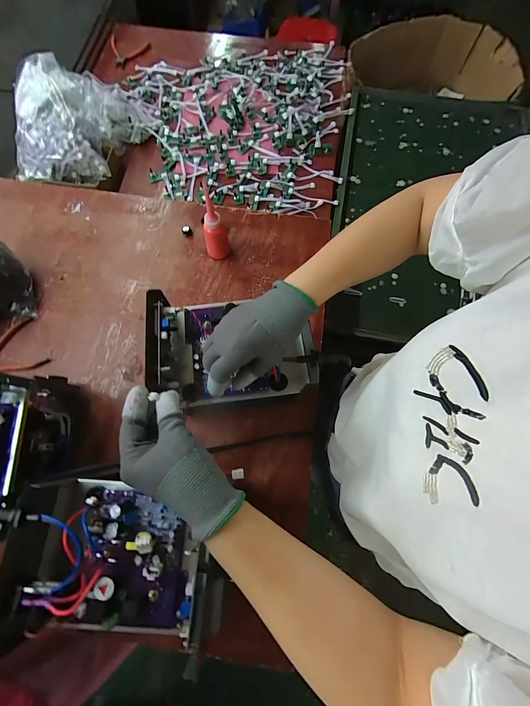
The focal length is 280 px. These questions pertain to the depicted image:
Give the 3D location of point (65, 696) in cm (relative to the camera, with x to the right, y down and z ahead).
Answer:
(-32.4, 55.9, 46.1)

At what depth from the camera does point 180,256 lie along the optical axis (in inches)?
23.75

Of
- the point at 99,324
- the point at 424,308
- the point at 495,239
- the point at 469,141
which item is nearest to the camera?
the point at 495,239

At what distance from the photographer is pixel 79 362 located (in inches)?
21.18

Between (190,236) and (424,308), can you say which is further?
(424,308)

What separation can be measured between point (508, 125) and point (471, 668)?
1258 mm

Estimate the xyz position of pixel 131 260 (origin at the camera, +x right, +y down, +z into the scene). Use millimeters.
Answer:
(-285, -196, 602)

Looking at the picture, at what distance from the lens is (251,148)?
0.789 m

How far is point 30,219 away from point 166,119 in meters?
0.487

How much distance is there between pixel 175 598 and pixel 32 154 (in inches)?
37.71

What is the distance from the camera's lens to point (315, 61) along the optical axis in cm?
88.0

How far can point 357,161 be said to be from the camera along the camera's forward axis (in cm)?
80.7

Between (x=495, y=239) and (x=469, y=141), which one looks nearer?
(x=495, y=239)

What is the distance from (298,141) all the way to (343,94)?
0.256 m

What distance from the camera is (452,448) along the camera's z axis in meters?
0.208

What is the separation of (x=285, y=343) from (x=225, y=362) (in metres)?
0.068

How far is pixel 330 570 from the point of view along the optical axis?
0.848ft

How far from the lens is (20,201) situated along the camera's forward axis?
63.2 centimetres

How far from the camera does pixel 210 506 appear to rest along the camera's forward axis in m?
0.227

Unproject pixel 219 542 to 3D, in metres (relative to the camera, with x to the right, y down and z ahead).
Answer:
(-0.036, 0.152, 0.227)

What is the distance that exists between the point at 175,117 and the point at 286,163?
0.361 meters

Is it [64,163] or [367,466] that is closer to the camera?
[367,466]

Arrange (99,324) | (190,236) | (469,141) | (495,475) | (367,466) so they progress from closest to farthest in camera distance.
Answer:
(495,475) < (367,466) < (99,324) < (190,236) < (469,141)
